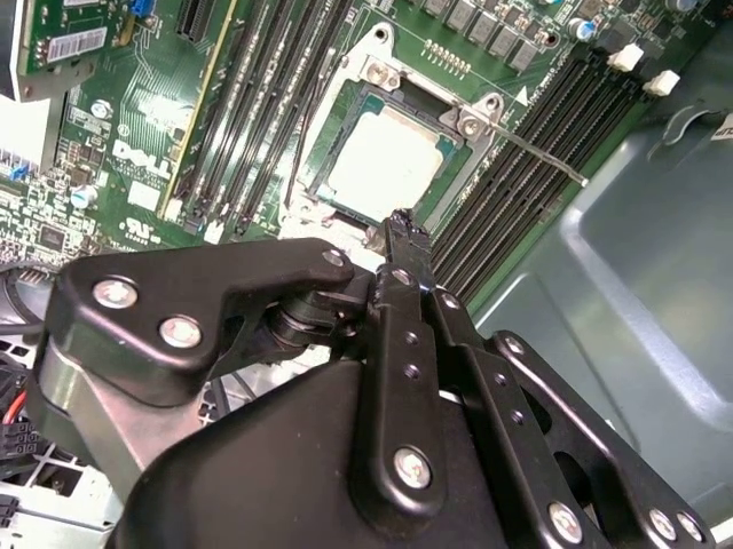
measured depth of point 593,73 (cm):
18.6
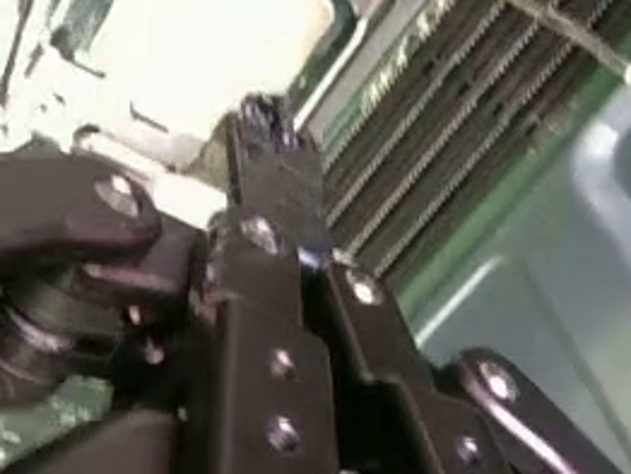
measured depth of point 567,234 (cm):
23.0
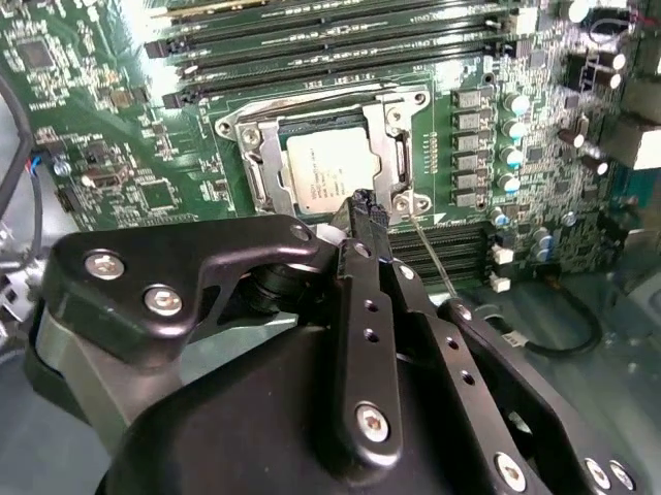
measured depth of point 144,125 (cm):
19.7
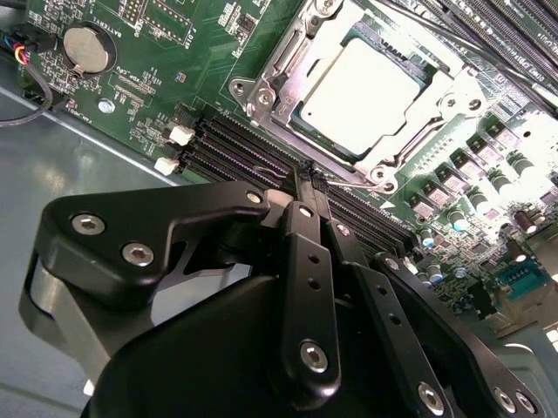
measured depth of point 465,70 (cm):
14.7
